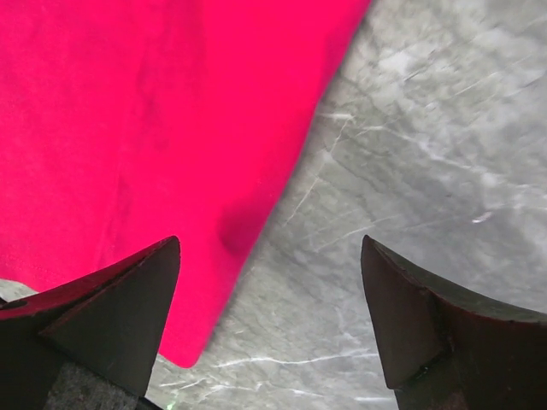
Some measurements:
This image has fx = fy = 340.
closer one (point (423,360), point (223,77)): point (423,360)
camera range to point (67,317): 7.2 cm
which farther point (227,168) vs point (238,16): point (227,168)
